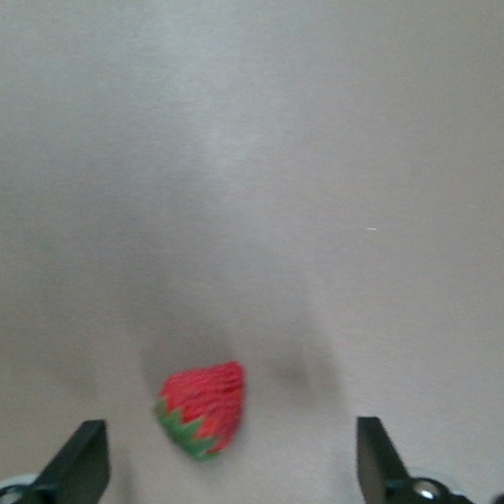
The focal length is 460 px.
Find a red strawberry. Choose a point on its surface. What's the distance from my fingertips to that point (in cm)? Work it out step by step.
Where the fingertips would meet: at (232, 431), depth ≈ 16.4 cm
Red strawberry: at (197, 410), depth ≈ 16.3 cm
Forward = object depth - fingertip depth = 16.3 - 16.4 = -0.1 cm
Right of the fingertips ≈ -1.2 cm
Down from the fingertips ≈ -0.8 cm
Straight-line distance = √(forward² + right² + down²) = √((-0.1)² + (-1.2)² + (-0.8)²) = 1.4 cm
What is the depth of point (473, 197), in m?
0.198
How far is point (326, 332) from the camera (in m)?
0.185
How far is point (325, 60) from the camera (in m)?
0.202
